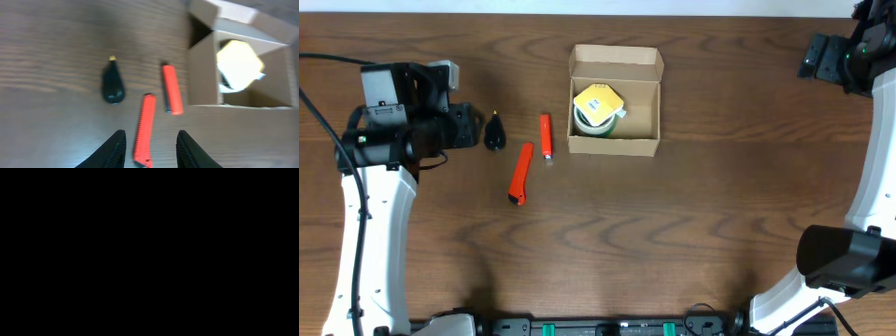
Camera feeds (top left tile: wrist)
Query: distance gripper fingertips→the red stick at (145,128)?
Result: roughly 216mm
